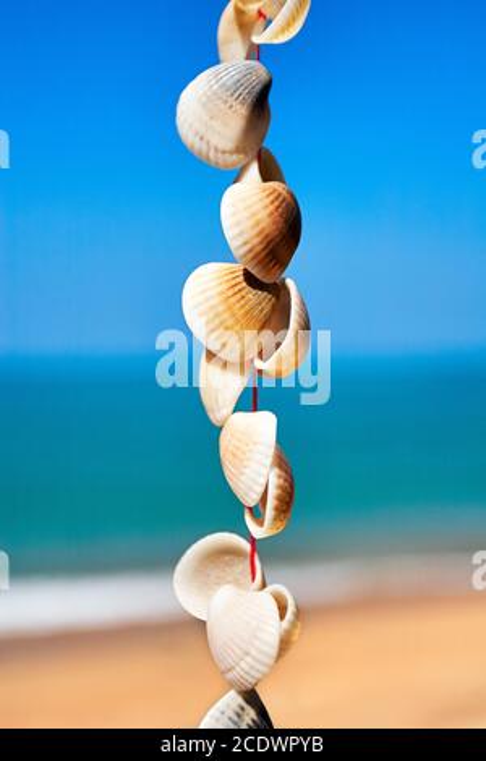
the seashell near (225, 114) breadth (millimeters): 32
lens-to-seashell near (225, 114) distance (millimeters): 430
